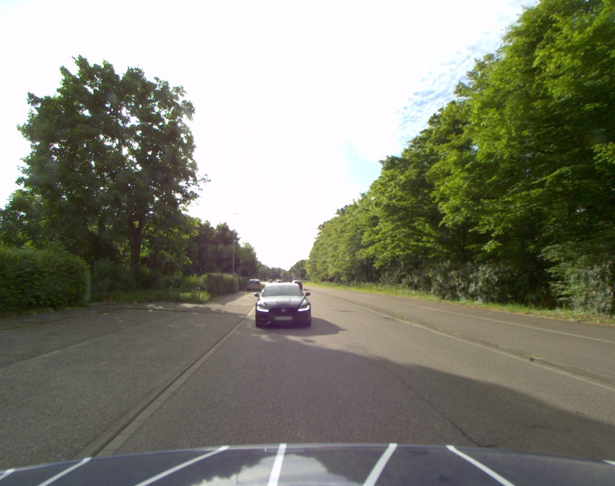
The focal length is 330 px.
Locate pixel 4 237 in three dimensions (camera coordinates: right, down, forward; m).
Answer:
(-19.70, -0.38, 19.87)

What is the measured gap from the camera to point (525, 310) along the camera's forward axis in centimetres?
1593

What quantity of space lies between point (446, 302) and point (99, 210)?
20986 millimetres

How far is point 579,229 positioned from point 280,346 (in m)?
12.3

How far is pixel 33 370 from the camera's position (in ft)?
17.0

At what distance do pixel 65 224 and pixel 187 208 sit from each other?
948 cm

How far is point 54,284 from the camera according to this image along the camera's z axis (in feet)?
37.3

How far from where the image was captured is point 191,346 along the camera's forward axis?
7.70m

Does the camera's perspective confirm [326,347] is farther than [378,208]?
No

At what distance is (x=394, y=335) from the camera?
447 inches

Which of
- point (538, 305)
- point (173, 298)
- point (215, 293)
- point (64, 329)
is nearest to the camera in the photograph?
point (64, 329)

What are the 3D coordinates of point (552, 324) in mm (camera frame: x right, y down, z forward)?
(8701, 2984, 12113)

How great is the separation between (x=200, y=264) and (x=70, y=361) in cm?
5897

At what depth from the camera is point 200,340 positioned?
8.58 metres

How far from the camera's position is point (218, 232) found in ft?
226

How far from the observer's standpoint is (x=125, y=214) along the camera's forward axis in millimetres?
16661

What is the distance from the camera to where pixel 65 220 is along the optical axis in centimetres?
1598

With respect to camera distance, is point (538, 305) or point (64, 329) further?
point (538, 305)

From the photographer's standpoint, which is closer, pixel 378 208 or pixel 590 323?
pixel 590 323

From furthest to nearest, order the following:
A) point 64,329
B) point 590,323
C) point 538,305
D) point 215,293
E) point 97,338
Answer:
point 215,293 > point 538,305 > point 590,323 > point 64,329 > point 97,338

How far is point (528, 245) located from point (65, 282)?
70.6 feet

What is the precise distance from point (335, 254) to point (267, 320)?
162 ft

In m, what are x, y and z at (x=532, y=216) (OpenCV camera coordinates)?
(8.27, -0.90, 12.99)
